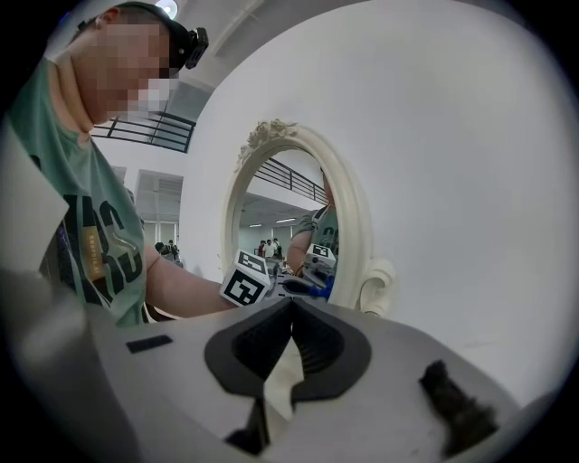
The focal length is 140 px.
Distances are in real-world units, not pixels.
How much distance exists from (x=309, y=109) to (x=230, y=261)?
0.601 m

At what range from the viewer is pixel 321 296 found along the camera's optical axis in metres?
0.253

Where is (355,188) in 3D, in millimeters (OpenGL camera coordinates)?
(108, 71, -215)

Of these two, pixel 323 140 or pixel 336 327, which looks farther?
pixel 323 140

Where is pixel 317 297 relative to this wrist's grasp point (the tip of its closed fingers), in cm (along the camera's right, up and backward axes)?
(5.5, -8.0, -14.5)

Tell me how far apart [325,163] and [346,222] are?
127 mm

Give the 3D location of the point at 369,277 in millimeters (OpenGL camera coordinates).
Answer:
(122, -75, -194)

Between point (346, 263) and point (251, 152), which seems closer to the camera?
point (346, 263)

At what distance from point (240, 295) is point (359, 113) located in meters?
0.406

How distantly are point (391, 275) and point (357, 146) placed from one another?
9.04 inches

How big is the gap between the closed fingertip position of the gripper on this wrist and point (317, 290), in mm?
180

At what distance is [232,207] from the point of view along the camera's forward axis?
535mm

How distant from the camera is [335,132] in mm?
243

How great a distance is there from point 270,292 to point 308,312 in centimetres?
16.0

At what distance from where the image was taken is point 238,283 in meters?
0.196

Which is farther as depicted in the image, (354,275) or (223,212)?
(223,212)

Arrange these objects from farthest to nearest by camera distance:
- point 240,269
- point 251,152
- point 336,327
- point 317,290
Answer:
point 251,152 → point 317,290 → point 240,269 → point 336,327

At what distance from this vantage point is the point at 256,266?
9.01 inches

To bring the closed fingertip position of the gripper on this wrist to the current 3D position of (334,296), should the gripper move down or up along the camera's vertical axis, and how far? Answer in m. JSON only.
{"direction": "down", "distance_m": 0.071}

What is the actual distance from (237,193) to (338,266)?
474 millimetres

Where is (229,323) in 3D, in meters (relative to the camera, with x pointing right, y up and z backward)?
(-0.034, -0.050, -0.061)

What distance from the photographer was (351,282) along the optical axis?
0.696 feet

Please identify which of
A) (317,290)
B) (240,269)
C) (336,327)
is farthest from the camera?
(317,290)

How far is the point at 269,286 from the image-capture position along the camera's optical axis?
19.8cm

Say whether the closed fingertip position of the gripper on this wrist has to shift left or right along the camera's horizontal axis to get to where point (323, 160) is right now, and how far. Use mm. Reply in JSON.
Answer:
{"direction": "right", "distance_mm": 69}

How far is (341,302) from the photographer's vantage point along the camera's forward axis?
223mm

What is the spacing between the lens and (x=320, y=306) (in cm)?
9.2
